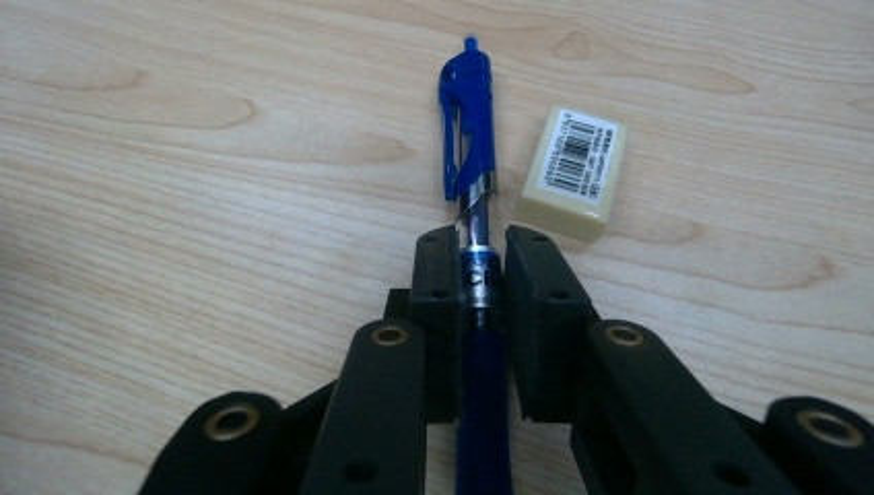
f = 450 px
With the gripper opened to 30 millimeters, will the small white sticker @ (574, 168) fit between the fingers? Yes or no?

Yes.

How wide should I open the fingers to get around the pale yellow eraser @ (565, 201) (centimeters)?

2.1 centimeters.

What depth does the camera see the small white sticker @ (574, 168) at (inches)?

4.5 inches.

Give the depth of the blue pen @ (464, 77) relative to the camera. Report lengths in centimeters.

12.1 centimeters.

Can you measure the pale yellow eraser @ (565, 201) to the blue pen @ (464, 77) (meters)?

0.044 meters.

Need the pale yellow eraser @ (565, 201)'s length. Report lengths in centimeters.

3.3 centimeters.

